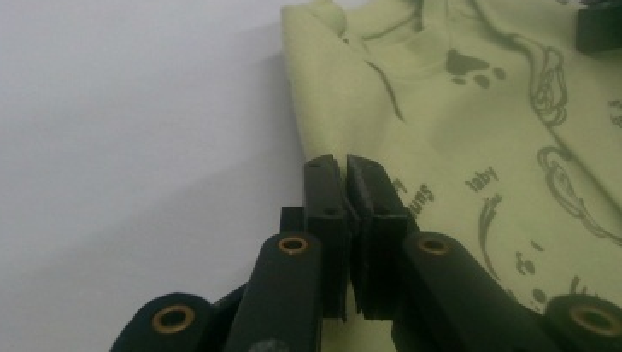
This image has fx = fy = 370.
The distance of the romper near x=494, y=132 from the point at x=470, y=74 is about 1.3 inches.
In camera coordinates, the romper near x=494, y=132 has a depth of 7.1 inches.
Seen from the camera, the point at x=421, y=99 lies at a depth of 6.9 inches.
